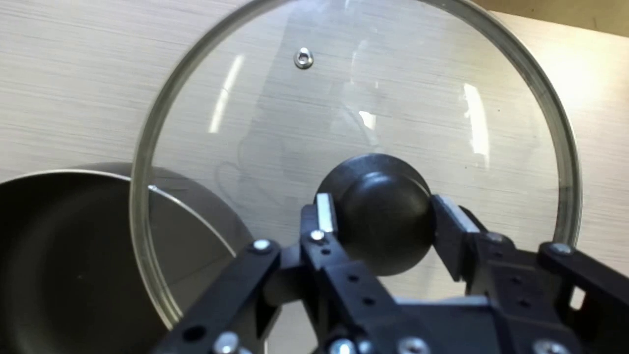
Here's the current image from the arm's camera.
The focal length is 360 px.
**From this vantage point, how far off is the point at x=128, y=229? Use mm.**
322 mm

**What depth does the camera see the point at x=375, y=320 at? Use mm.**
81 mm

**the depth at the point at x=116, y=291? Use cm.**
32.7 cm

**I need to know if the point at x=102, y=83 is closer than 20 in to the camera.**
Yes

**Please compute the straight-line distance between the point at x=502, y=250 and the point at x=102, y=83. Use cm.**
33.1 cm

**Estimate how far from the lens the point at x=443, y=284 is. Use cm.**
35.7 cm

